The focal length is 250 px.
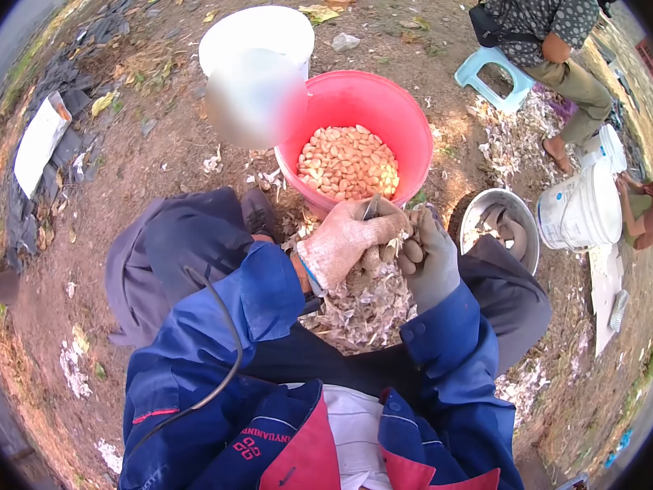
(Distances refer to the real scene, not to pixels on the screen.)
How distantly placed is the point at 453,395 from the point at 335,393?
17.3 centimetres

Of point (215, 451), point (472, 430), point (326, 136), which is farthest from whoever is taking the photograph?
point (326, 136)

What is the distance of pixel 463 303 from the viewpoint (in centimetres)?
30.3

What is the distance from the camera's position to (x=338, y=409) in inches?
11.05

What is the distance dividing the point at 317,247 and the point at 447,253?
0.173 m

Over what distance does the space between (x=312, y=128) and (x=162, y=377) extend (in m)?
0.636

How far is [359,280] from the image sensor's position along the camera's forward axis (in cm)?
33.7

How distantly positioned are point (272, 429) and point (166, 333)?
0.643ft

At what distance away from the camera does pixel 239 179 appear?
30.54 inches

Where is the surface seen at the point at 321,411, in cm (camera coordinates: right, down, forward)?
(-0.4, 17.8, 22.7)

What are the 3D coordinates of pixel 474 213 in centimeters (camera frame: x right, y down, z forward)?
(51.2, -10.3, 75.5)

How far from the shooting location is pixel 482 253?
522 mm

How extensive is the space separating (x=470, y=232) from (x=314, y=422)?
781 millimetres

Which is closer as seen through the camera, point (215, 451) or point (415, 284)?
point (215, 451)

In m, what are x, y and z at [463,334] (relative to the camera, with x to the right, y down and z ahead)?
(0.190, 0.125, 0.297)

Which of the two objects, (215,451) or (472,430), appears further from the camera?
(472,430)

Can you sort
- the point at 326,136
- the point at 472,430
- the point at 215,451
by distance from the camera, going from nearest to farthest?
the point at 215,451 → the point at 472,430 → the point at 326,136

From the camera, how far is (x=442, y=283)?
1.024 feet

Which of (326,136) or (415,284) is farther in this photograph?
(326,136)

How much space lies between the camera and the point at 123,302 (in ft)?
1.646

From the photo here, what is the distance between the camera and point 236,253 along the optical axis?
379 mm

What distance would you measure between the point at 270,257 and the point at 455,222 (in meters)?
0.690

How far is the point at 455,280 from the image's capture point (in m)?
0.307
